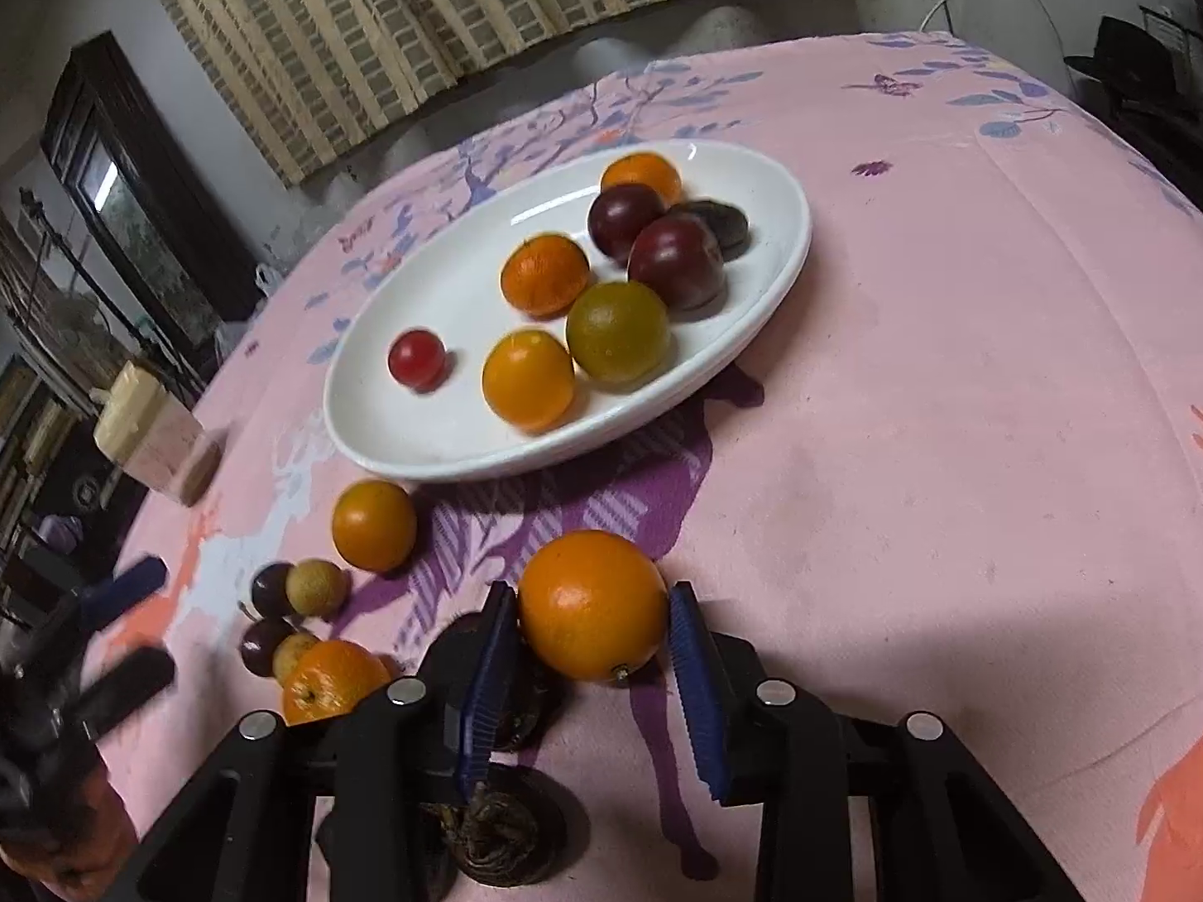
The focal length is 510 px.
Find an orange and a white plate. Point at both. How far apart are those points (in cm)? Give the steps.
Orange: pixel (591, 602), depth ≈ 11.3 cm
White plate: pixel (780, 269), depth ≈ 16.5 cm
Difference across the image ≈ 12.2 cm
Depth difference = 16.5 − 11.3 = 5.2 cm
Distance = √(difference across the image² + depth difference²) = √(12.2² + 5.2²) = 13.3 cm
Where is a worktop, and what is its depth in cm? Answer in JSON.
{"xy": [963, 400], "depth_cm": 13.2}
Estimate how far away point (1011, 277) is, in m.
0.143
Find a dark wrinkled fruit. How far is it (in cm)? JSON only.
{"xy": [500, 831], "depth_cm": 10.1}
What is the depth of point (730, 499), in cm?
15.4
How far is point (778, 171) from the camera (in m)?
0.199
